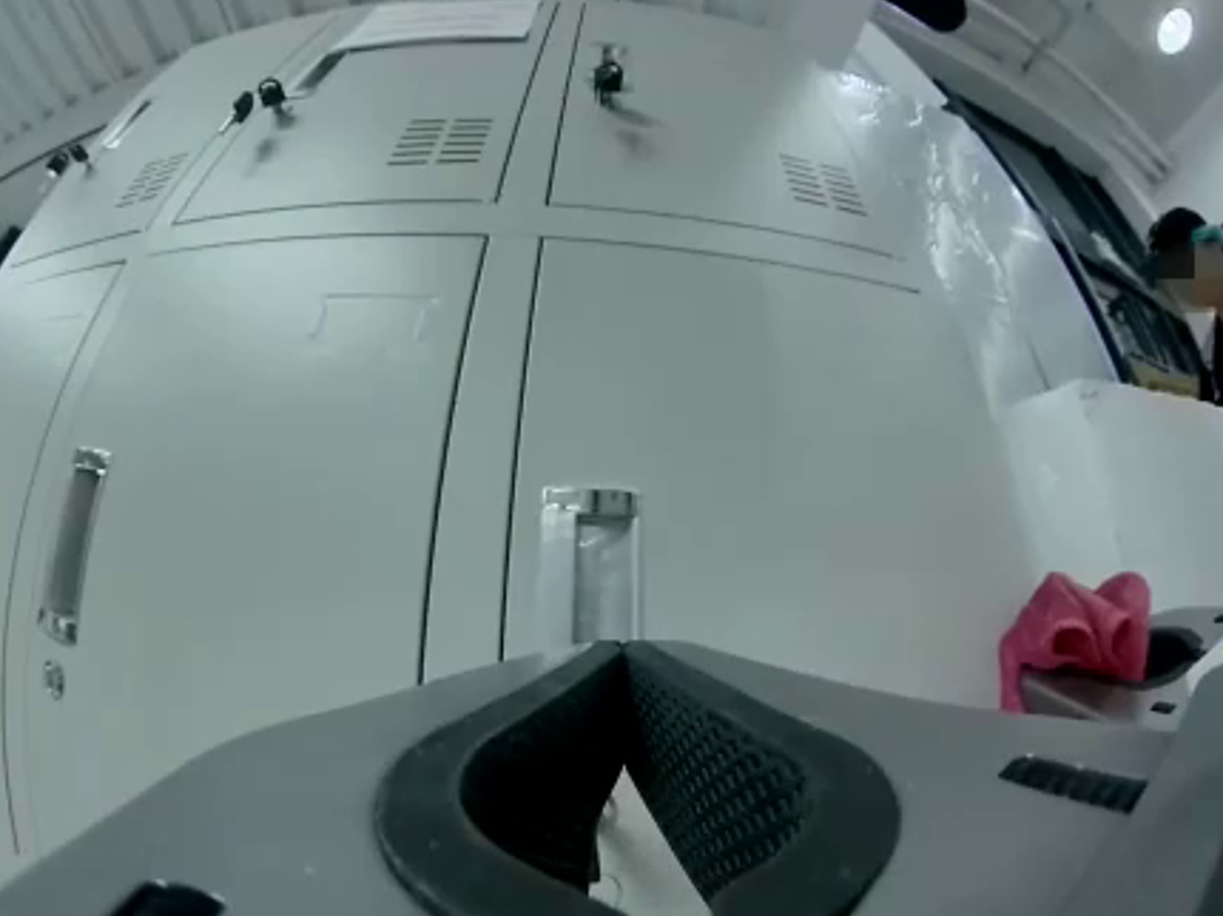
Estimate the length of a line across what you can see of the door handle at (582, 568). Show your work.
Actual size ≈ 4.1 cm
Opposite edges: (538, 568), (638, 568)
Size in pixels = 638 - 538 = 100 px
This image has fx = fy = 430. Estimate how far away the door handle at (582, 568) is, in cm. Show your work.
Depth = focal length × actual size / size in pixels = 430 × 4.1 / 100 = 17.6 cm
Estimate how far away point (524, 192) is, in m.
0.25
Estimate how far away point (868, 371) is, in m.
0.23
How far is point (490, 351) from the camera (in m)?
0.20
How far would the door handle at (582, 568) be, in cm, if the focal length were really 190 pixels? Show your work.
Depth = focal length × actual size / size in pixels = 190 × 4.1 / 100 = 7.8 cm
